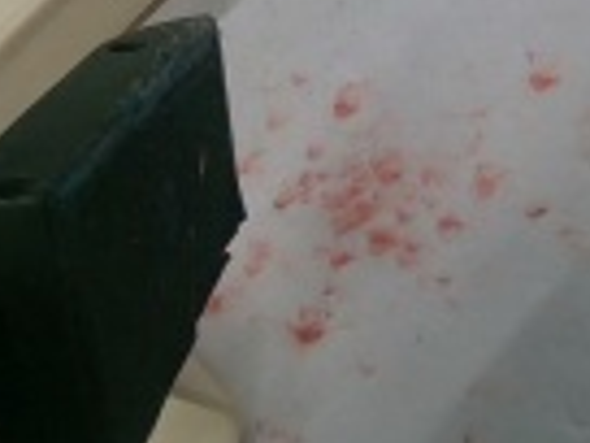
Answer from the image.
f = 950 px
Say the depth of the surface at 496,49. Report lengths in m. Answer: 0.144 m
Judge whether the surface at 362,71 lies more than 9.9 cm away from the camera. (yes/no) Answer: yes
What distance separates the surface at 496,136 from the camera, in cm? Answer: 13.9 cm
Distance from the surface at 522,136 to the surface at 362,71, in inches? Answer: 1.2 in
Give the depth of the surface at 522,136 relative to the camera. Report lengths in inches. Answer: 5.4 in
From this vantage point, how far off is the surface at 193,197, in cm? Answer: 10.2 cm
